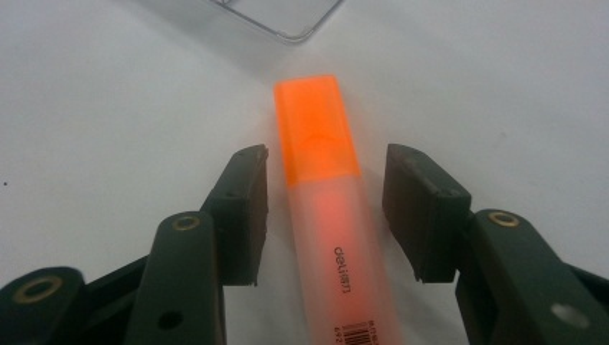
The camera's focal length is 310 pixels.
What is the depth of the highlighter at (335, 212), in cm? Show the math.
True size ≈ 2.4 cm
Endpoints: (292, 220), (368, 207)
Size in pixels = √((368 - 292)² + (220 - 207)²) = 77 px
Distance = focal length · true size / size in pixels = 310 · 2.4 / 77 = 9.7 cm
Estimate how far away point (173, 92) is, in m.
0.130
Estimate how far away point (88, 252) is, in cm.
10.5
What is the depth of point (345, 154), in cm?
10.1
